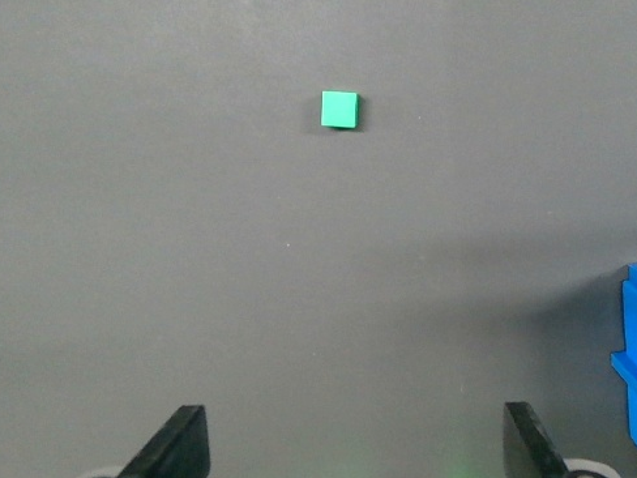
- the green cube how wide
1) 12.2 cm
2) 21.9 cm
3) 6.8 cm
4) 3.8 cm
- 4)
